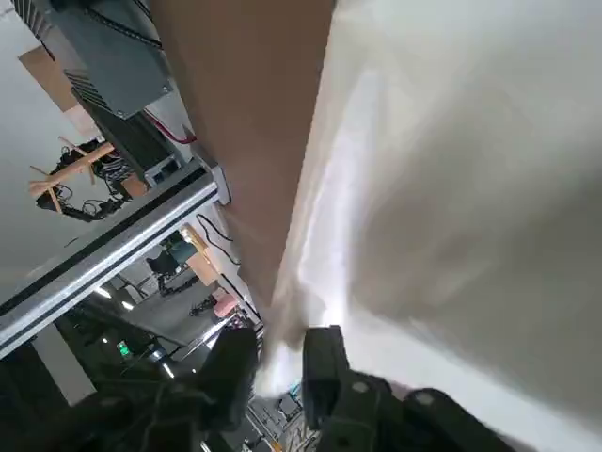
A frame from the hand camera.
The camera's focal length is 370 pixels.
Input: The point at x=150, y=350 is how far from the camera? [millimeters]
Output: 4450 mm
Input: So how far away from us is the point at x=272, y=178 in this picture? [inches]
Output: 10.3 in
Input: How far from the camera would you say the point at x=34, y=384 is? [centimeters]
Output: 410.6 cm
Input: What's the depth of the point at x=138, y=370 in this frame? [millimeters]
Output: 4421 mm
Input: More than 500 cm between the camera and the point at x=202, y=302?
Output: no
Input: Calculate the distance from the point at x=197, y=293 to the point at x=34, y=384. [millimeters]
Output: 2348 mm
